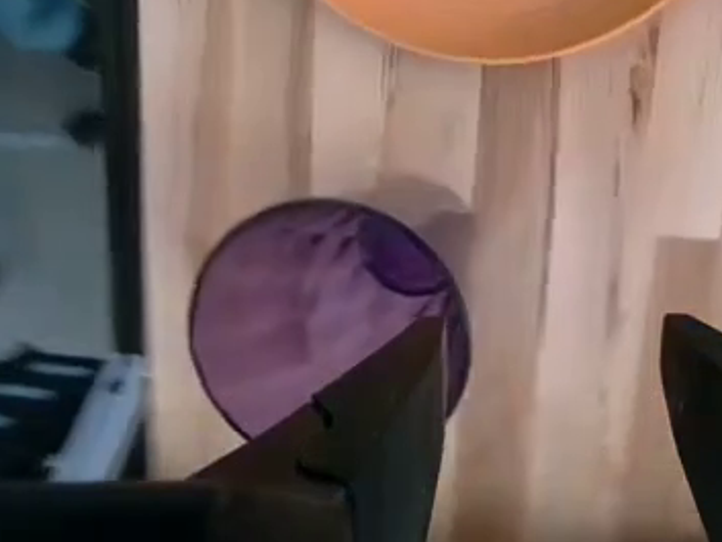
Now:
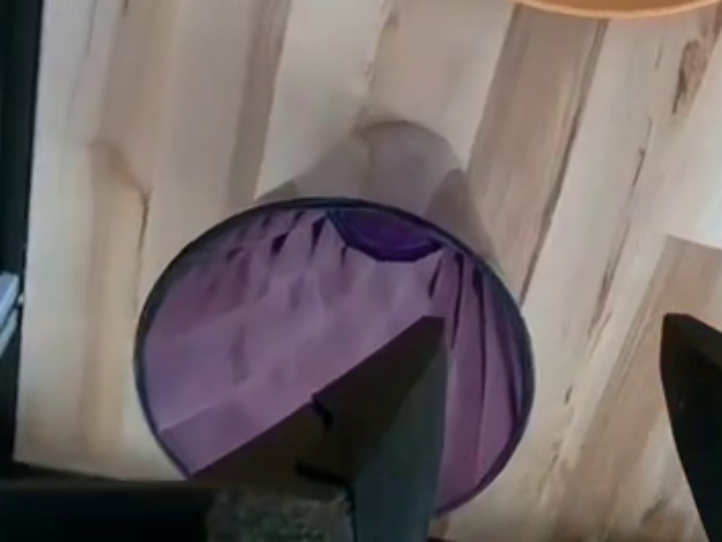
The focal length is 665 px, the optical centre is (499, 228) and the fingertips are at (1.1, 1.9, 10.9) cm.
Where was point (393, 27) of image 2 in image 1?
[391, 107]
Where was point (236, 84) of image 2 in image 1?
[281, 179]
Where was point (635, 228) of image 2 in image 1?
[628, 234]
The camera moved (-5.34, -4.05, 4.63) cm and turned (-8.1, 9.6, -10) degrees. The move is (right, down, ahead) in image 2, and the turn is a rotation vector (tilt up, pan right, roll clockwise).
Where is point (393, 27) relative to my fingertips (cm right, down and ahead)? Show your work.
Same point in image 1: (391, 107)
Lens distortion: small
With the camera's turn undone = (391, 107) rotated by (8.1, -9.6, 10) degrees = (300, -29)
Shift in x = 300 − 393 = -93 px
Pixels from centre = 300 − 499 = -199 px
Depth = (focal length × move right − pixels from centre × move ahead) ÷ shift = (665 × (-5.34) − (-199) × 4.63) ÷ (-93) = (-3551.1 − (-921.37)) ÷ (-93) = -2629.73 ÷ (-93) = 28.3 cm
Right of the camera = (x − centre x) × depth ÷ focal length = (393 − 499) × 28.3 ÷ 665 = -4.5 cm
Down from the camera = (y − centre y) × depth ÷ focal length = (27 − 228) × 28.3 ÷ 665 = -8.6 cm
Offset = (right, down, depth) − fingertips = (-4.5, -8.6, 28.3) − (1.1, 1.9, 10.9) = (-5.6, -10.5, 17.4) cm
If I closed now, would that point be between the fingertips? no
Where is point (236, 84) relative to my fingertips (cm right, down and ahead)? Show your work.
Same point in image 1: (281, 179)
Lens distortion: small
With the camera's turn undone = (281, 179) rotated by (8.1, -9.6, 10) degrees = (164, 24)
Shift in x = 164 − 236 = -72 px
Pixels from centre = 164 − 499 = -335 px
Depth = (focal length × move right − pixels from centre × move ahead) ÷ shift = (665 × (-5.34) − (-335) × 4.63) ÷ (-72) = (-3551.1 − (-1551.05)) ÷ (-72) = -2000.05 ÷ (-72) = 27.8 cm
Right of the camera = (x − centre x) × depth ÷ focal length = (236 − 499) × 27.8 ÷ 665 = -11.0 cm
Down from the camera = (y − centre y) × depth ÷ focal length = (84 − 228) × 27.8 ÷ 665 = -6.0 cm
Offset = (right, down, depth) − fingertips = (-11.0, -6.0, 27.8) − (1.1, 1.9, 10.9) = (-12.1, -7.9, 16.9) cm
If I closed now, would that point be between the fingertips? no
